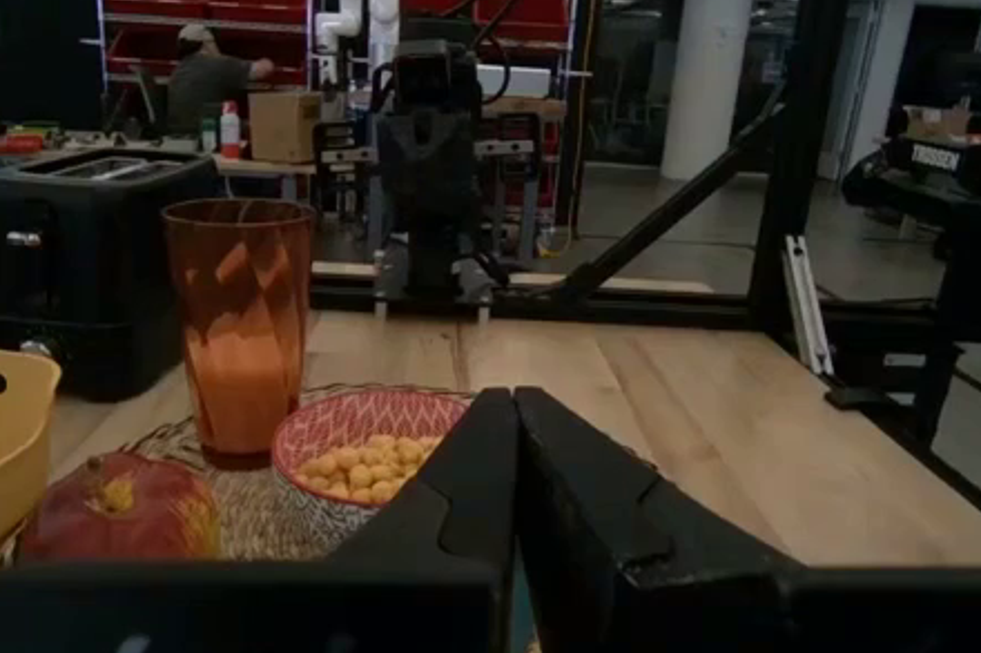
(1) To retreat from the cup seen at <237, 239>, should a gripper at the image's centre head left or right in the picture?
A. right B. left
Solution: A
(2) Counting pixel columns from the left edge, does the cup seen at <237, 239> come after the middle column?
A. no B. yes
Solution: A
